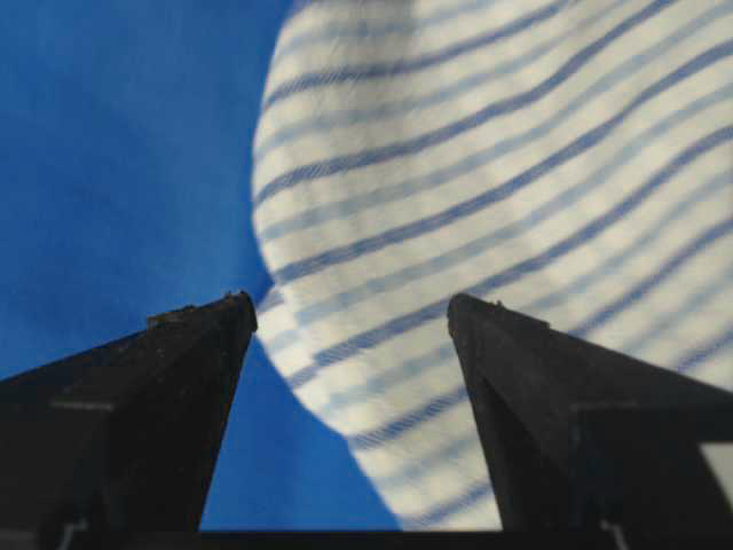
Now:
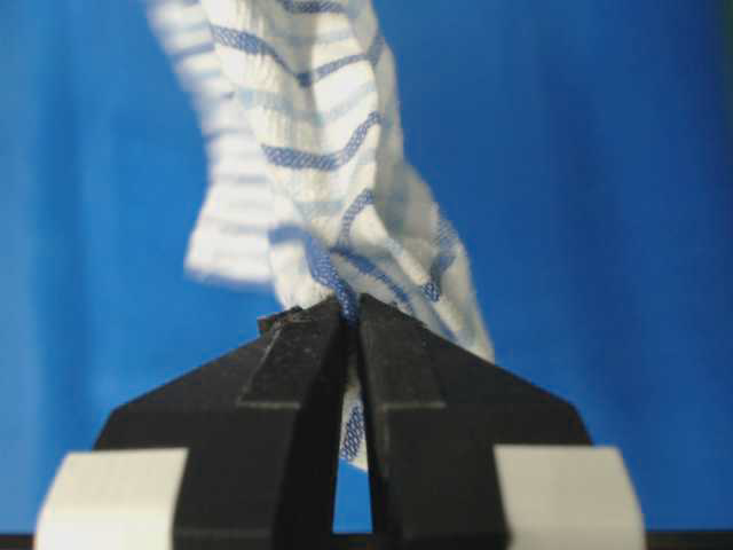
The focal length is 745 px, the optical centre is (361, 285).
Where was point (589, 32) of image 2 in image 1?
out of view
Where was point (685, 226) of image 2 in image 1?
out of view
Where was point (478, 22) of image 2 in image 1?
out of view
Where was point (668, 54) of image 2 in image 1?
out of view
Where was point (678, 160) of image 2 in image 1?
out of view
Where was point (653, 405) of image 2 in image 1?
out of view
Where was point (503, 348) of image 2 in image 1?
out of view
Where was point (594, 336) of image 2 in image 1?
out of view
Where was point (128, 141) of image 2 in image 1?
out of view
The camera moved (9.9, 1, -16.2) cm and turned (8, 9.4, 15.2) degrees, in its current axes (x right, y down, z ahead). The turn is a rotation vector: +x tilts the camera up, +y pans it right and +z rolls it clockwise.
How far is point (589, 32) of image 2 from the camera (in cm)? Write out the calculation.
Match in image 1: out of view, so can't triangulate
Depth by eye ≈ 49.3 cm
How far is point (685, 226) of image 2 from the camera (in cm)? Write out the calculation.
Match in image 1: out of view, so can't triangulate
Depth by eye ≈ 48.4 cm
